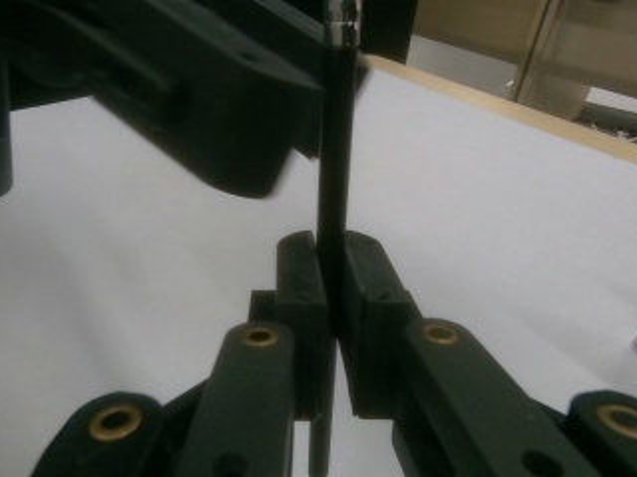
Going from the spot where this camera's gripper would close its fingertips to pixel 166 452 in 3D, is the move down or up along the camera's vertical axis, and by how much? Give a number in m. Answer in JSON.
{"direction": "down", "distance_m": 0.022}

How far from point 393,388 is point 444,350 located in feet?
0.05

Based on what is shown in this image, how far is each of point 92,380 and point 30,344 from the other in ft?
0.14

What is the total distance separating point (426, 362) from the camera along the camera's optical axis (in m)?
0.06

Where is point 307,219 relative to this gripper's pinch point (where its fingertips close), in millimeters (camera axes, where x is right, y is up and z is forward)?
(-8, 19, 181)

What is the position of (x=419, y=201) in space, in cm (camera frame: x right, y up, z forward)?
(7.1, 2.6, 31.6)

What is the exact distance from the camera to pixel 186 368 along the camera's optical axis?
19.8cm

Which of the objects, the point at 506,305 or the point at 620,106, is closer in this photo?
the point at 506,305

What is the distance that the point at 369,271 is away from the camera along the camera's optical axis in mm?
84

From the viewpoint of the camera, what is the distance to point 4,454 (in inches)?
6.40

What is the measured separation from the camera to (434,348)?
0.07 metres

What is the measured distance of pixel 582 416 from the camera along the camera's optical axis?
0.06 meters

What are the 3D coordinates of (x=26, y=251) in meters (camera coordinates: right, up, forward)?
(-0.181, -0.008, 0.254)

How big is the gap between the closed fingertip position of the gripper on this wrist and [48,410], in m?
0.15

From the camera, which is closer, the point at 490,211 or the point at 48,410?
the point at 48,410

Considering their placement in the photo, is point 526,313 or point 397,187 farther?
point 397,187

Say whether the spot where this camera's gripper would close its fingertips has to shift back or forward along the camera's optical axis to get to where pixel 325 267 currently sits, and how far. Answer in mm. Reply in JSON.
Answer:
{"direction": "back", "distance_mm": 21}

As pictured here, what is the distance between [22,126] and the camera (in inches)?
15.18

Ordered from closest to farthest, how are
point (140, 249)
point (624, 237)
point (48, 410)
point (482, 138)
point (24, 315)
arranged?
point (48, 410)
point (24, 315)
point (140, 249)
point (624, 237)
point (482, 138)

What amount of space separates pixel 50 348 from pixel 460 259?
230 mm

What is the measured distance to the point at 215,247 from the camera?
0.875 feet

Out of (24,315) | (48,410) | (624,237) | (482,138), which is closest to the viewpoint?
(48,410)

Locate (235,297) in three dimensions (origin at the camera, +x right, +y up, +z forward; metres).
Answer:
(-0.045, -0.032, 0.235)

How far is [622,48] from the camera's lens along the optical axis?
4.260 ft

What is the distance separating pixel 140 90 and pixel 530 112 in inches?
20.39

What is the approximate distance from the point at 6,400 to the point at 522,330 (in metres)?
0.25

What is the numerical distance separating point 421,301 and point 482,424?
0.631 ft
